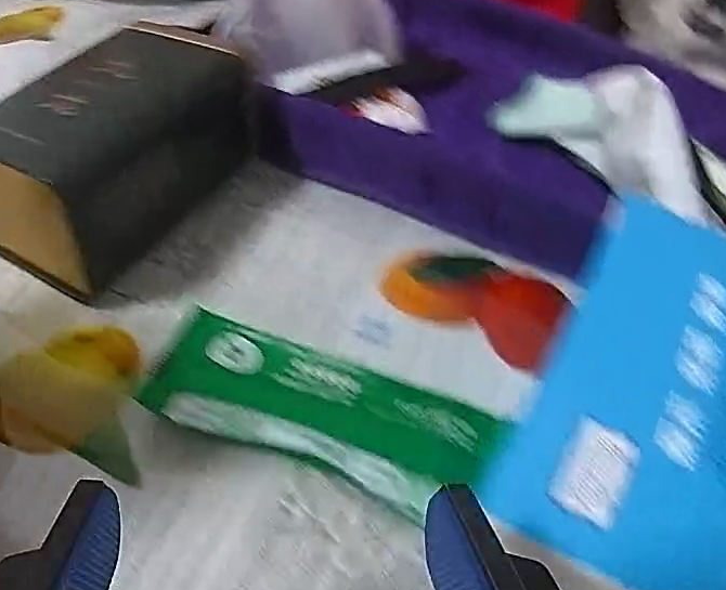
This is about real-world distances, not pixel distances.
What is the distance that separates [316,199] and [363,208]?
0.022 m

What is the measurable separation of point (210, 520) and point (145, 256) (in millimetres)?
124

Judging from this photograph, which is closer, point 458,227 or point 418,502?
point 418,502

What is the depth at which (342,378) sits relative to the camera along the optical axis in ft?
0.771

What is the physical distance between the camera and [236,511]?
0.198 m

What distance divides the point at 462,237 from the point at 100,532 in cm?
22.6

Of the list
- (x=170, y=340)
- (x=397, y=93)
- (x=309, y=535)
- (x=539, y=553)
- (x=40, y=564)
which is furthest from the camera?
(x=397, y=93)

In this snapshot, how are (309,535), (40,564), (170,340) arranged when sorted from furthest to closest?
(170,340) > (309,535) > (40,564)

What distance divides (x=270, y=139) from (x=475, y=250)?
0.359ft

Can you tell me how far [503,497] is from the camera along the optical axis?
0.500 feet

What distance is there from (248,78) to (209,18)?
198mm

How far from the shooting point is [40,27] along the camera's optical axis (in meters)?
0.425

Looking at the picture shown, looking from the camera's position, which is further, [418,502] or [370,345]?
[370,345]

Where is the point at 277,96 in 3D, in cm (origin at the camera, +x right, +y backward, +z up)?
(-3.8, -29.7, 9.2)

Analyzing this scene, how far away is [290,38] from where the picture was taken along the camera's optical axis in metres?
0.343

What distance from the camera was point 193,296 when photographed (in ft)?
0.851

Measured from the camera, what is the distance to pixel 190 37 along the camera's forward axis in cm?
28.5

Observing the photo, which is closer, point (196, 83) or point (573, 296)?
point (196, 83)

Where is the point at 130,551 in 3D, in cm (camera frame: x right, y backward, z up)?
(-6.9, -18.3, -7.8)

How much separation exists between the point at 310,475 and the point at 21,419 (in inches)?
4.10

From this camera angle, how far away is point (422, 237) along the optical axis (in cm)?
29.6

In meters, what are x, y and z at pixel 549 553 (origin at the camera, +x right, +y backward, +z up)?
(0.045, -0.144, -0.059)

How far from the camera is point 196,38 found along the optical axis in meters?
0.284
